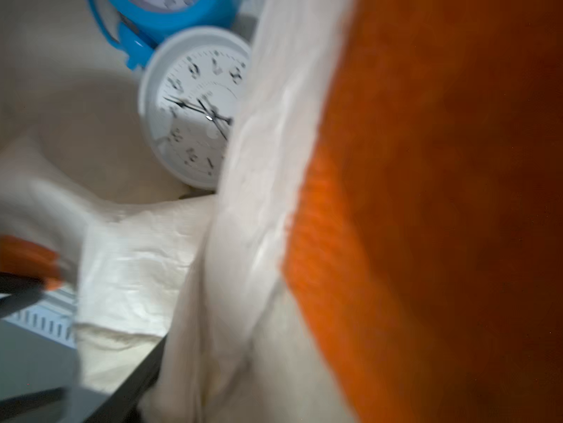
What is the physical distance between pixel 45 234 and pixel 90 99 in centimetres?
13.9

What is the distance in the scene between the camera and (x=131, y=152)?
21.3cm

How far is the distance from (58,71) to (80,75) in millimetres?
23

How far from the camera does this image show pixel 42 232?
137mm

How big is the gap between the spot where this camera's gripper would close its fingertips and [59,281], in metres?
0.149

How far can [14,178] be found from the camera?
12.8cm

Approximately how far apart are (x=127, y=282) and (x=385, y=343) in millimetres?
125

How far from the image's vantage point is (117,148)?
21.5cm

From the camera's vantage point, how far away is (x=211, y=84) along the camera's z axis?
0.548 feet

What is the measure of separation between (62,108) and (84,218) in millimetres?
170

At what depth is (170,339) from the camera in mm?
79

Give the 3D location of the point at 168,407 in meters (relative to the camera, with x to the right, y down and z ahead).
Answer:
(-0.032, 0.051, 0.065)

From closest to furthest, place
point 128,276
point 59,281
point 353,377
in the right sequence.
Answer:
point 353,377 → point 128,276 → point 59,281

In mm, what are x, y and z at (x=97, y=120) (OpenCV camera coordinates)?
(-178, -82, 215)

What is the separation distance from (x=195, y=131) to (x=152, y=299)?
0.114 metres

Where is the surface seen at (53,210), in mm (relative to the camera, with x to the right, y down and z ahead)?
(-134, 0, 129)

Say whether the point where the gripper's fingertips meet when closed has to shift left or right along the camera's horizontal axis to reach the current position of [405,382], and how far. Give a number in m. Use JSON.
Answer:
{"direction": "right", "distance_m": 0.040}

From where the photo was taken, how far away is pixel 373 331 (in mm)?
92

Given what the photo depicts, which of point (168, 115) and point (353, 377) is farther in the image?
point (168, 115)

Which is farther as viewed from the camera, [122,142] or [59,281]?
[122,142]

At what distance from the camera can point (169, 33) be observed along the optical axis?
0.167 metres

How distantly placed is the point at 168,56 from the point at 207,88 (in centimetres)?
3.3

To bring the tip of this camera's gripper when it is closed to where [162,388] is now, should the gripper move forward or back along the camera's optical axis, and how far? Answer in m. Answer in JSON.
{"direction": "back", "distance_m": 0.029}

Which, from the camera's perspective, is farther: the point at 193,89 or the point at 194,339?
the point at 193,89

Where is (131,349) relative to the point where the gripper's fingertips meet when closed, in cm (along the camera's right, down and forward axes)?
(-7.5, 2.0, 2.8)

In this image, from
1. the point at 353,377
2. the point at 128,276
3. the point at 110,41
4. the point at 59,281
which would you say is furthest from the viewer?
the point at 110,41

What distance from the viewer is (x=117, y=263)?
12.1cm
